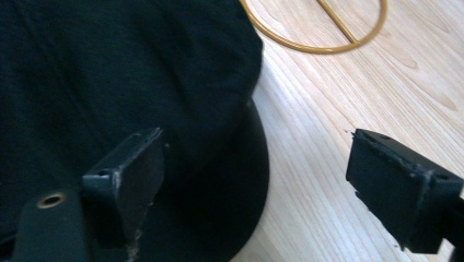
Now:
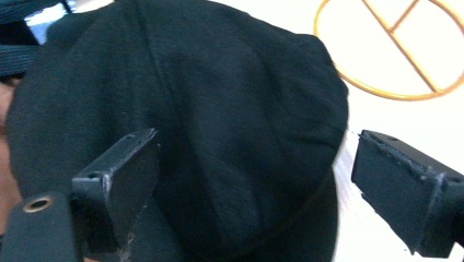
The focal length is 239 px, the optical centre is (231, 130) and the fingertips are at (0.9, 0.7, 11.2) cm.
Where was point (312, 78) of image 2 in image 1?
[222, 30]
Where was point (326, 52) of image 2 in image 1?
[239, 6]
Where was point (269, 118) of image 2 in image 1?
[174, 72]
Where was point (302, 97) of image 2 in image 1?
[213, 51]
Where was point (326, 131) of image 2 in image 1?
[235, 79]
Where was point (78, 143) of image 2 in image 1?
out of view
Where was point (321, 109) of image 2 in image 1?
[231, 60]
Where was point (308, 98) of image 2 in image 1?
[218, 51]
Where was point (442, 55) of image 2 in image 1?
[358, 8]
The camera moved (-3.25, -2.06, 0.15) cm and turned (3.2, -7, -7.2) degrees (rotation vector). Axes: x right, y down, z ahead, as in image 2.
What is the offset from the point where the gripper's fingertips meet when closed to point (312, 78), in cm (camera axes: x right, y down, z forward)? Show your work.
Same point in image 1: (222, 30)
Lens distortion: small
Without the rotation = (222, 30) rotated by (-3.2, 7, 7.2) degrees = (263, 46)
Parallax in x = 263 − 312 = -49 px
Pixels from centre = 263 − 231 = 32 px
Depth = (focal length × move right − pixels from centre × move ahead) ÷ parallax = (239 × (-3.25) − 32 × 0.15) ÷ (-49) = (-776.75 − 4.8) ÷ (-49) = -781.55 ÷ (-49) = 15.9 cm
Right of the camera = (x − centre x) × depth ÷ focal length = (312 − 231) × 15.9 ÷ 239 = 5.4 cm
Down from the camera = (y − centre y) × depth ÷ focal length = (78 − 130) × 15.9 ÷ 239 = -3.5 cm
Offset = (right, down, depth) − fingertips = (5.4, -3.5, 15.9) − (0.9, 0.7, 11.2) = (4.5, -4.2, 4.7) cm
If I closed now, would that point be between the fingertips? no
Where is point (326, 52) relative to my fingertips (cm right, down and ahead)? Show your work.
Same point in image 1: (239, 6)
Lens distortion: small
Without the rotation = (239, 6) rotated by (-3.2, 7, 7.2) degrees = (282, 24)
Parallax in x = 282 − 326 = -44 px
Pixels from centre = 282 − 231 = 51 px
Depth = (focal length × move right − pixels from centre × move ahead) ÷ parallax = (239 × (-3.25) − 51 × 0.15) ÷ (-44) = (-776.75 − 7.65) ÷ (-44) = -784.4 ÷ (-44) = 17.8 cm
Right of the camera = (x − centre x) × depth ÷ focal length = (326 − 231) × 17.8 ÷ 239 = 7.1 cm
Down from the camera = (y − centre y) × depth ÷ focal length = (52 − 130) × 17.8 ÷ 239 = -5.8 cm
Offset = (right, down, depth) − fingertips = (7.1, -5.8, 17.8) − (0.9, 0.7, 11.2) = (6.2, -6.5, 6.6) cm
If I closed now, would that point be between the fingertips? no
